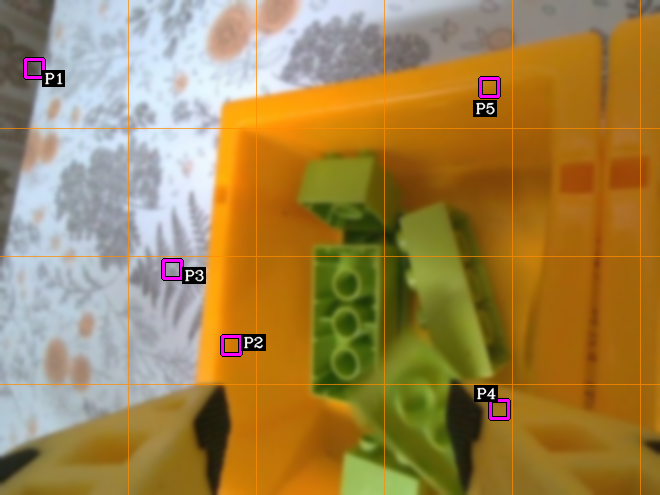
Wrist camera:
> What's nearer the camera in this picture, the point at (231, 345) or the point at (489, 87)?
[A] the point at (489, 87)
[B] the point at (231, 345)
A
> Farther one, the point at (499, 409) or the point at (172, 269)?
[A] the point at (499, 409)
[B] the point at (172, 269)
B
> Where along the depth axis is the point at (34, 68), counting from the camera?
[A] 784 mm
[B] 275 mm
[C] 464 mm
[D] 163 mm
C
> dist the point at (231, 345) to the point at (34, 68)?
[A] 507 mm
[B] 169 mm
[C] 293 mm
A
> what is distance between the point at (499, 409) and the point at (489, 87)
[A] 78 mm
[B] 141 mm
A
